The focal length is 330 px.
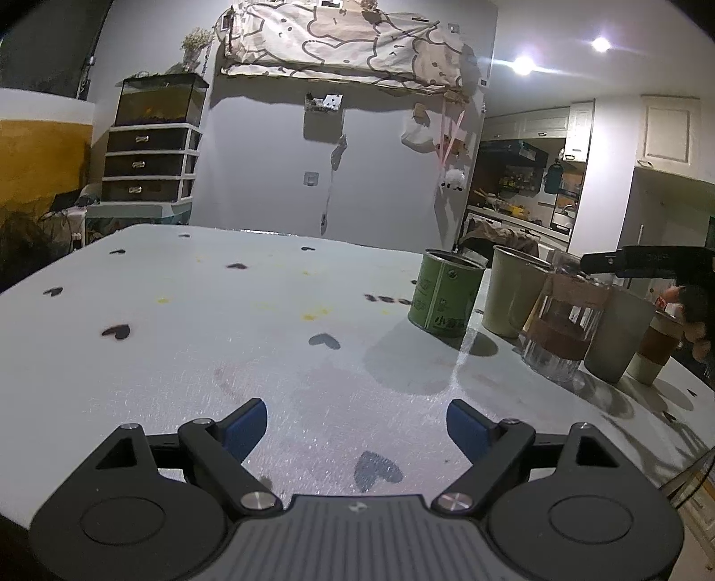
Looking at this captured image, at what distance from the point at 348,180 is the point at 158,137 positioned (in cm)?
73.2

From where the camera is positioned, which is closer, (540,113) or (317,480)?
(317,480)

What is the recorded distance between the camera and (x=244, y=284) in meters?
0.385

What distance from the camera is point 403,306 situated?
0.415 m

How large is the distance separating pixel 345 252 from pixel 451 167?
0.869 metres

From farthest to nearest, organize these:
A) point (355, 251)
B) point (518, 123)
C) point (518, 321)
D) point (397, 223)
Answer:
point (518, 123) > point (397, 223) > point (355, 251) > point (518, 321)

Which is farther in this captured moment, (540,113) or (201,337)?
(540,113)

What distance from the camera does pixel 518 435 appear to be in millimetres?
85

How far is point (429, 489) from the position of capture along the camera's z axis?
0.161m

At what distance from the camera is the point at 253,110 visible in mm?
1020

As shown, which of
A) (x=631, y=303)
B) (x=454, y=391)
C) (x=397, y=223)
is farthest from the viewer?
(x=397, y=223)

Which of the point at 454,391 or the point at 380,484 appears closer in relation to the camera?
the point at 380,484

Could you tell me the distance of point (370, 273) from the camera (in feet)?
1.740

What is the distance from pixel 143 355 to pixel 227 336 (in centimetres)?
7.5

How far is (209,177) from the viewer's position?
43.57 inches

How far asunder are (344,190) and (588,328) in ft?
3.647

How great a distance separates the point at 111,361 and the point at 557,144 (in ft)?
9.903

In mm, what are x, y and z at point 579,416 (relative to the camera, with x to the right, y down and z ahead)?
(204, 83, 246)

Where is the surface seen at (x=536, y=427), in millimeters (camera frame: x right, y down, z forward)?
(140, 79, 223)

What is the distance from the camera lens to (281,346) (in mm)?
273

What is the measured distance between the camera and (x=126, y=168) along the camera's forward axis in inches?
32.76

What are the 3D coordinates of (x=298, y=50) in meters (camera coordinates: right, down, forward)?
(-0.217, -1.020, 0.902)

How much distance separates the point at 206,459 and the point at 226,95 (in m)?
1.356
